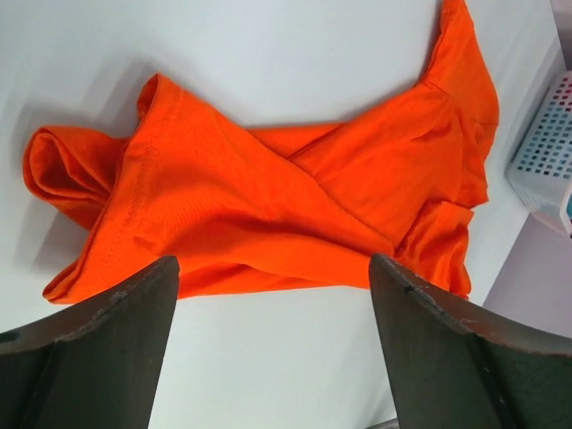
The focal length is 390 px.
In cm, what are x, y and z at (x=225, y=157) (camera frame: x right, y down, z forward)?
(-4.0, -3.7, 25.6)

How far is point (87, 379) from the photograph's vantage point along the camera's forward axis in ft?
0.251

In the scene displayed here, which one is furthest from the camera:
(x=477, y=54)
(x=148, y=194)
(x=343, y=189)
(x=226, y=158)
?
(x=477, y=54)

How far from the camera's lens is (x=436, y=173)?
0.490 metres

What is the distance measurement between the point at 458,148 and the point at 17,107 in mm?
457

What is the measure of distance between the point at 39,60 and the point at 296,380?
1.334 ft

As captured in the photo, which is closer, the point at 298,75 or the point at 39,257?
the point at 39,257

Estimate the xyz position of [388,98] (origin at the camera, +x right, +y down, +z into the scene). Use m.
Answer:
(0.099, -0.113, 0.383)

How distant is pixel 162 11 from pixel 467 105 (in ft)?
1.246

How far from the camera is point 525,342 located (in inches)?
2.66

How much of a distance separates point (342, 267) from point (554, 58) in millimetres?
532

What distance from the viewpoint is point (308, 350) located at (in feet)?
1.495

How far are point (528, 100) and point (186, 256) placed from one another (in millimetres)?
618

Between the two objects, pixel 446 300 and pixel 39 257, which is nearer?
pixel 446 300

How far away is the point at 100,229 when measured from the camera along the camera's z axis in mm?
197

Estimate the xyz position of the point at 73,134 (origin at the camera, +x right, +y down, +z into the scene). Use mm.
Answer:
(-108, -40, 195)

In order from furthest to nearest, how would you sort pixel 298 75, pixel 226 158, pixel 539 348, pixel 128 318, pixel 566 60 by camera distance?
1. pixel 566 60
2. pixel 298 75
3. pixel 226 158
4. pixel 128 318
5. pixel 539 348

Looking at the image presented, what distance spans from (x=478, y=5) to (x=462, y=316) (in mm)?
460

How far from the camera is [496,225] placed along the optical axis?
28.87 inches

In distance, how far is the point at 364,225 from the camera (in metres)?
0.412

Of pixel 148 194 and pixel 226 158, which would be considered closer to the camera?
pixel 148 194

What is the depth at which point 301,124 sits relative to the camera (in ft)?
1.052

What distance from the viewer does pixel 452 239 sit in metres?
0.557
